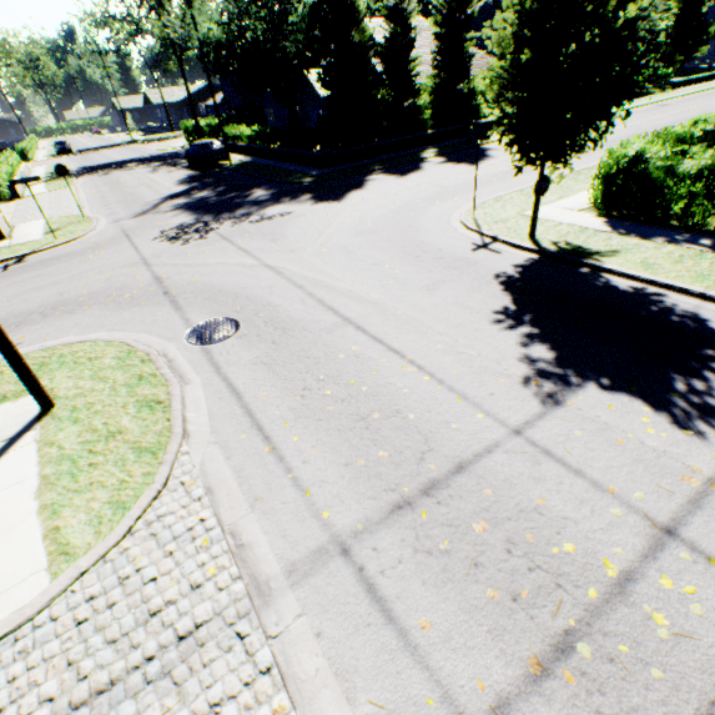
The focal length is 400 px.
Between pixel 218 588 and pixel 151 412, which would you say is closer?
pixel 218 588

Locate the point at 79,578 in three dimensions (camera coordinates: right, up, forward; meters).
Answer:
(-2.90, -2.30, 4.17)

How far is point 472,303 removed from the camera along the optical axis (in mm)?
8269

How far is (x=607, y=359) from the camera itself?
6.32 meters

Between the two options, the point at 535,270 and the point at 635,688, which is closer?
the point at 635,688

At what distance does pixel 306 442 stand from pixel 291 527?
1275 mm

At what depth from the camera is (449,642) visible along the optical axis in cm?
341

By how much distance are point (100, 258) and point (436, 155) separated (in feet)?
60.0

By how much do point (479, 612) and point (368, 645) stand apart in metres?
1.02

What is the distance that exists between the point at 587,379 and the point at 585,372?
19cm

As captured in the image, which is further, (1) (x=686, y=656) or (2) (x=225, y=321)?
(2) (x=225, y=321)

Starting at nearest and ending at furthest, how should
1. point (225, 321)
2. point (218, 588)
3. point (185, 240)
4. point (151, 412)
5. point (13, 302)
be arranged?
point (218, 588) → point (151, 412) → point (225, 321) → point (13, 302) → point (185, 240)

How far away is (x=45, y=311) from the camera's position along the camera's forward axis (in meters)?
10.2

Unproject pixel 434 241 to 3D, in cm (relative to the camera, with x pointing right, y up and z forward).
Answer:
(223, 335, 1147)

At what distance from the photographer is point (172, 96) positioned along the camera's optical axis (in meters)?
72.5

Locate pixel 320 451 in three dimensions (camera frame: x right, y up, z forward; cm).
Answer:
(-50, -125, 535)

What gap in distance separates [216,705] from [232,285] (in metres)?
8.80

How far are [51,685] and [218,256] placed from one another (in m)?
10.9

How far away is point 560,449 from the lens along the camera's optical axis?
4962mm

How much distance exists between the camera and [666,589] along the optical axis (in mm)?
3584

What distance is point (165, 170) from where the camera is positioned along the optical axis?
99.6 feet

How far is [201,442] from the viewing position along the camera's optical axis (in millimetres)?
5709

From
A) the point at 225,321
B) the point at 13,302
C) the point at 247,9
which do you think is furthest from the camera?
the point at 247,9
